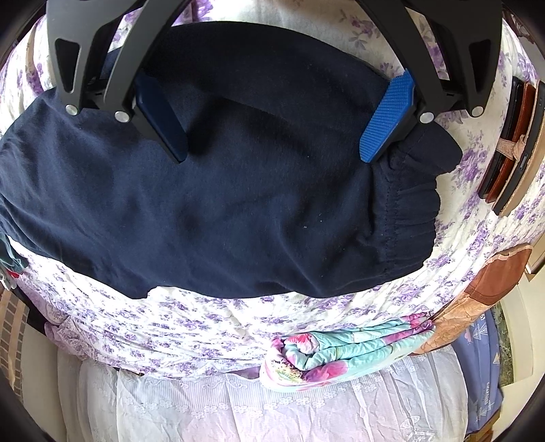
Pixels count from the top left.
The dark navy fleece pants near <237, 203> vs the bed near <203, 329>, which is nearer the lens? the dark navy fleece pants
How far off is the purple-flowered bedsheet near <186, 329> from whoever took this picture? about 15.0 inches
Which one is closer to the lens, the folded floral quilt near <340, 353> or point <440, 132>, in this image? point <440, 132>
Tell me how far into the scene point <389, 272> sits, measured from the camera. about 5.2 inches
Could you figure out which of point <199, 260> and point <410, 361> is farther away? point <410, 361>
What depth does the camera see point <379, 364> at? about 14.9 inches
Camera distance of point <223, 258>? about 5.5 inches
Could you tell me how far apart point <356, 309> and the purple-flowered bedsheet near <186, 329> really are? about 13.7 inches
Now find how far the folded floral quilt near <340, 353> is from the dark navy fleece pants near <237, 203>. about 16.3 inches
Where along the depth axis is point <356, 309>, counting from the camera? about 12.1 inches
